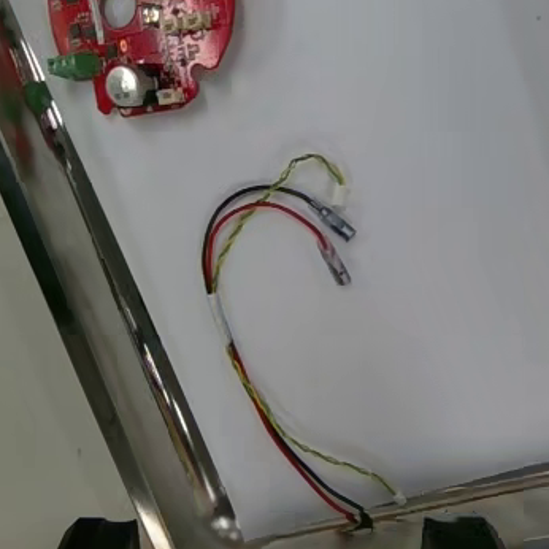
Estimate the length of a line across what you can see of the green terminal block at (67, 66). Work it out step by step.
True size: about 2.2 cm
Endpoints: (48, 66), (100, 66)
Size in pixels = 100 - 48 = 52 px
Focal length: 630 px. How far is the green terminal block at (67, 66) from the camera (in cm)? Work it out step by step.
Distance from the camera = focal length * true size / size in pixels = 630 * 2.2 / 52 = 26.7 cm
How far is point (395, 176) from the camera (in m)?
0.252
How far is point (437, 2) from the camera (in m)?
0.237
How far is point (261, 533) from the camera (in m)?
0.296
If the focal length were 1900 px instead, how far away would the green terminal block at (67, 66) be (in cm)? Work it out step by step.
Distance from the camera = focal length * true size / size in pixels = 1900 * 2.2 / 52 = 80.4 cm
